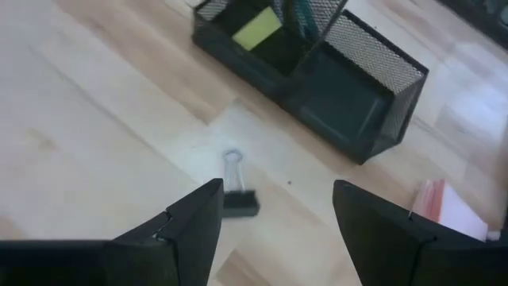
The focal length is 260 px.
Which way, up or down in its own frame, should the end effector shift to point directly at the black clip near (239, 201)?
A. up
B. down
B. down
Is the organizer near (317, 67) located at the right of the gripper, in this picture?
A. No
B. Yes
B. Yes
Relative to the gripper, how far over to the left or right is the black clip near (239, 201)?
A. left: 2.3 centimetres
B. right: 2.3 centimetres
A. left: 2.3 centimetres
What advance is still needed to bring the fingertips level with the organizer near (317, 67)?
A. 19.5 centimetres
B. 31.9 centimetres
A. 19.5 centimetres
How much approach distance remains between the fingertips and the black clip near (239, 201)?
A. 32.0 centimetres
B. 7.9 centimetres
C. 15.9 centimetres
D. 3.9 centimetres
B. 7.9 centimetres
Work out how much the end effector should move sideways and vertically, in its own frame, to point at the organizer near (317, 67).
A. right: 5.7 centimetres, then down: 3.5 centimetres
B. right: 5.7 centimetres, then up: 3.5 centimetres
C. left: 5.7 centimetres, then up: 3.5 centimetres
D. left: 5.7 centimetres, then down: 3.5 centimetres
B. right: 5.7 centimetres, then up: 3.5 centimetres
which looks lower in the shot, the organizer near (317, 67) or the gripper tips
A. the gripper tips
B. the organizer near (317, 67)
A. the gripper tips
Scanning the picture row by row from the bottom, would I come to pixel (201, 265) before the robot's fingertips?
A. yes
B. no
A. yes
